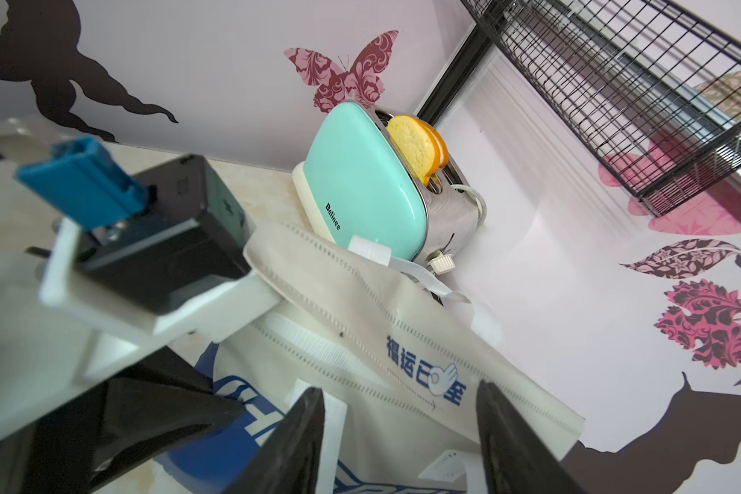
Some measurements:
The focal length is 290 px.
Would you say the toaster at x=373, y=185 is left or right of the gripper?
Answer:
Left
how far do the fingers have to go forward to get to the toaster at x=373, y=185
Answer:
30.5 centimetres
